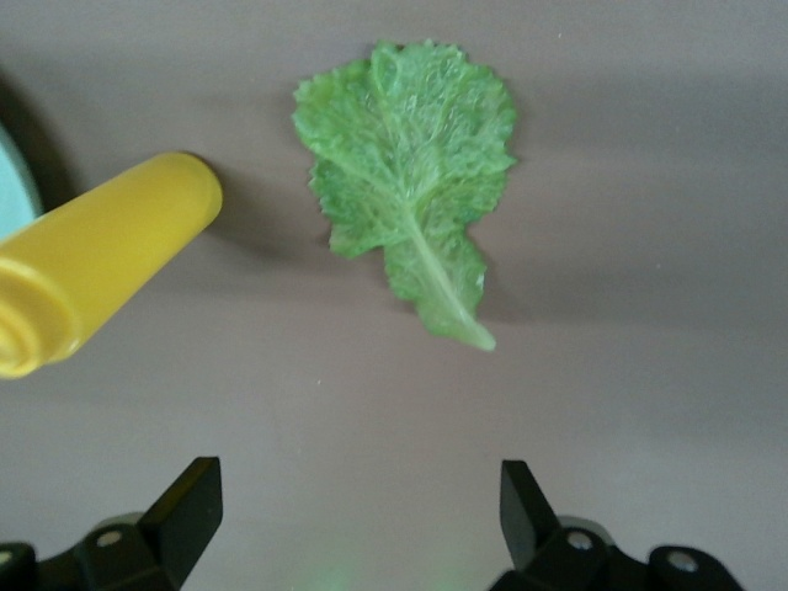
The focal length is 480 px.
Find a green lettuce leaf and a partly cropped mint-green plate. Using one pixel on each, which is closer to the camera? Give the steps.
Green lettuce leaf: pixel (406, 126), depth ≈ 24.3 cm
Partly cropped mint-green plate: pixel (20, 203), depth ≈ 29.0 cm
Comparison: 24.3 < 29.0
Closer: green lettuce leaf
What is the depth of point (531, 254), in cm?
28.9
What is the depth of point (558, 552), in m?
0.101
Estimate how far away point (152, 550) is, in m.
0.110
